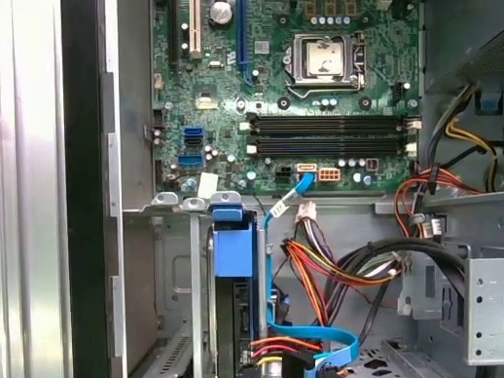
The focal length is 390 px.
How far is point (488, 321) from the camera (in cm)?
21.8
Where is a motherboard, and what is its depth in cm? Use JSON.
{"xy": [274, 92], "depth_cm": 35.8}
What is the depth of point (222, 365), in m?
0.227
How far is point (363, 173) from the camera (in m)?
0.361
